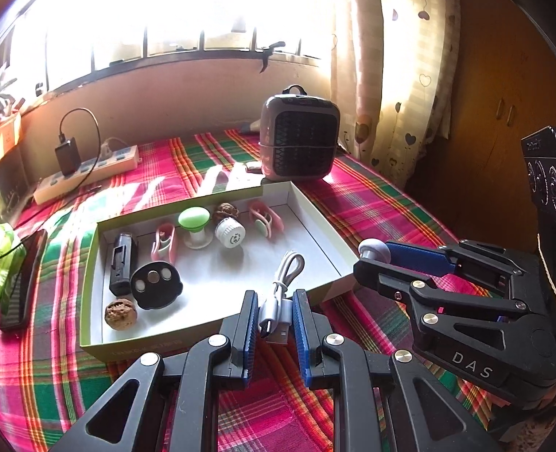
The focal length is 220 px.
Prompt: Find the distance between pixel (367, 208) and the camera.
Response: Roughly 319 mm.

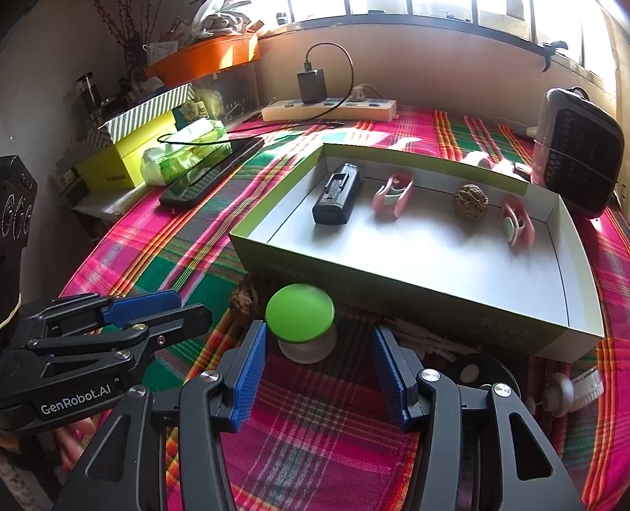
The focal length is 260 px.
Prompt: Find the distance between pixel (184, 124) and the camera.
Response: Roughly 508 mm.

